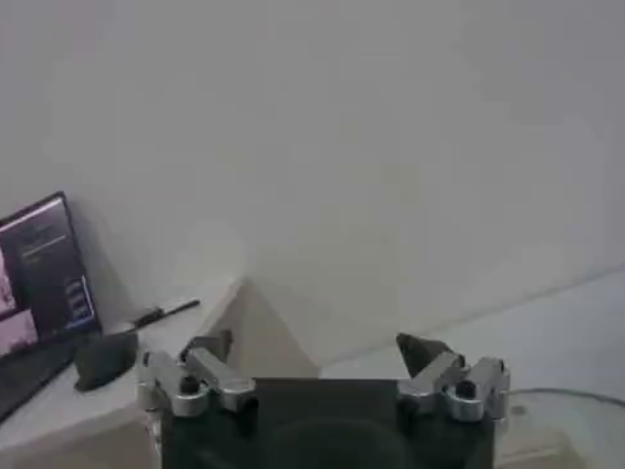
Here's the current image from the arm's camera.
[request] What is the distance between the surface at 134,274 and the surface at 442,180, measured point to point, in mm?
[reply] 534mm
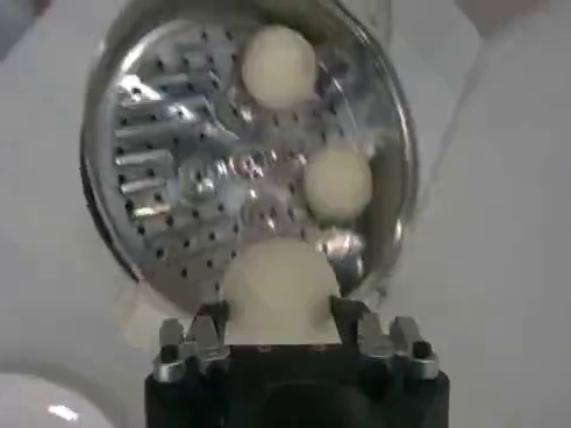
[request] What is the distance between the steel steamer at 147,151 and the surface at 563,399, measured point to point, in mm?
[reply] 464mm
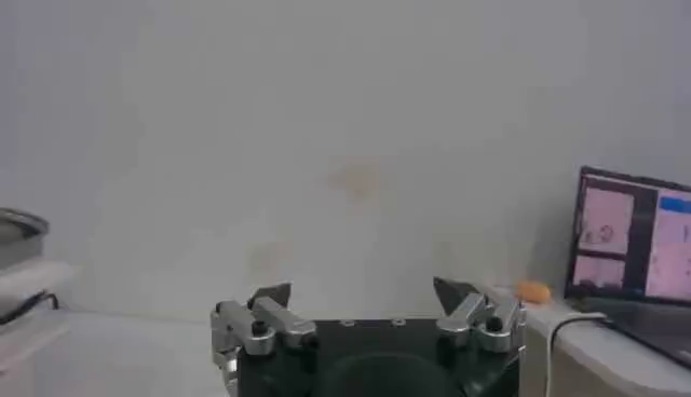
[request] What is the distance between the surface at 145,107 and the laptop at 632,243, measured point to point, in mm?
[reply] 961mm
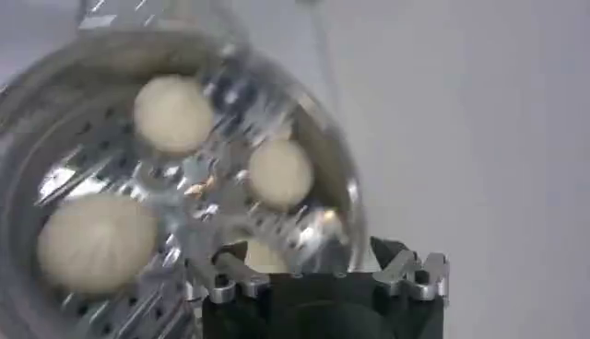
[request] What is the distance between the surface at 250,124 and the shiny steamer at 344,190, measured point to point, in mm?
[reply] 139mm
